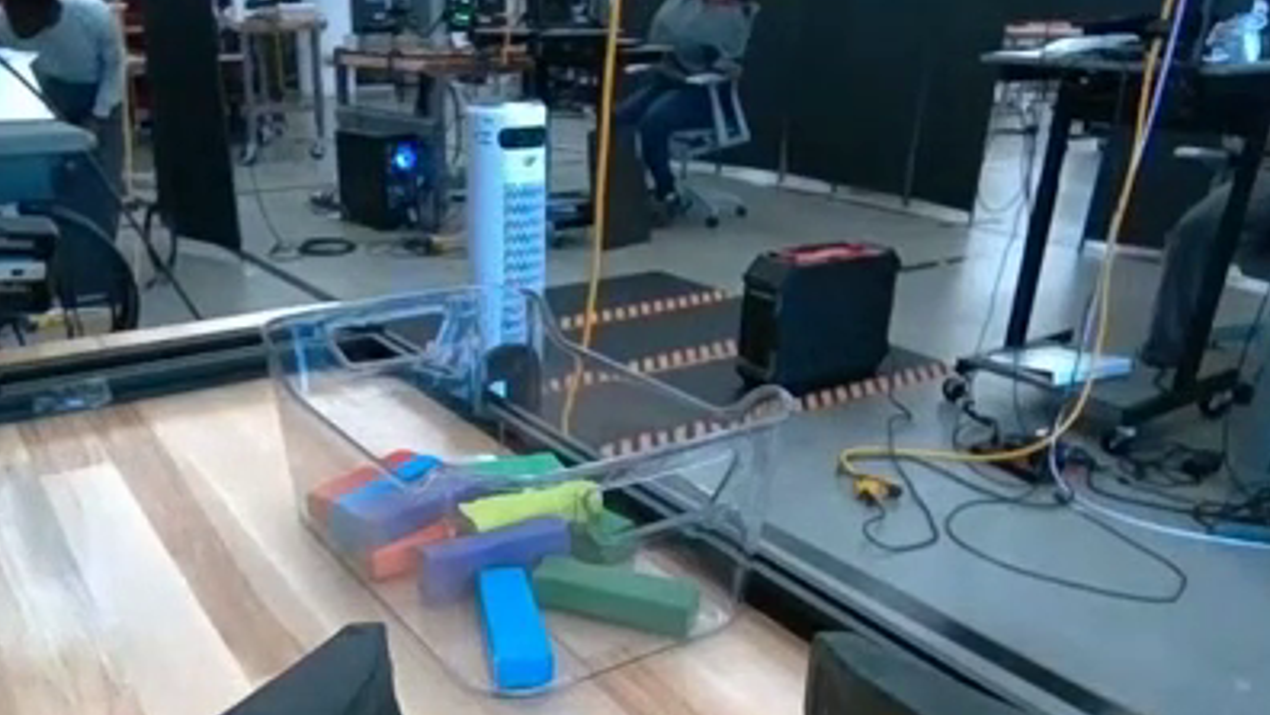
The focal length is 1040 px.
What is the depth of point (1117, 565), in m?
2.512
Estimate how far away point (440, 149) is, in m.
5.435
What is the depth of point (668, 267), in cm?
486.5
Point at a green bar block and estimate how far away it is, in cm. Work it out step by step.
Location: (626, 597)
Edge pixels: (535, 582), (696, 611)
Apparent size = √((696 - 535)² + (611 - 582)²) = 164 px
Physical size ≈ 7.6 cm
Depth = focal length · physical size / apparent size = 1040 · 7.6 / 164 = 48.2 cm
